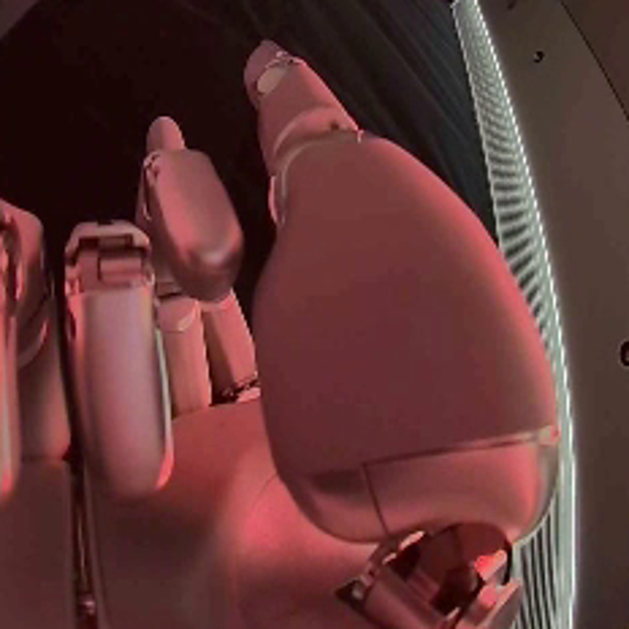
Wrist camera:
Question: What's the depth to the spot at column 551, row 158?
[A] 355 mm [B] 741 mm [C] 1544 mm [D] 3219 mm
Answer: [C]

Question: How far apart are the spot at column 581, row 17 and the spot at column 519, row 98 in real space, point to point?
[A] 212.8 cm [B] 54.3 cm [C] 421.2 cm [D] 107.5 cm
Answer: [B]

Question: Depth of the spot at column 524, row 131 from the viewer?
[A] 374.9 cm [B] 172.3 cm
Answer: [B]

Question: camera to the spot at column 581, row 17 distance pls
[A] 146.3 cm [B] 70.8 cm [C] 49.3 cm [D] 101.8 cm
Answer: [A]

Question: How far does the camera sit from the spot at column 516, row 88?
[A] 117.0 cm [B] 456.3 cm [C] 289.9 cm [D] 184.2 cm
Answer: [D]

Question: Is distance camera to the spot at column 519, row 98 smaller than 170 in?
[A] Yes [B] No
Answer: [A]

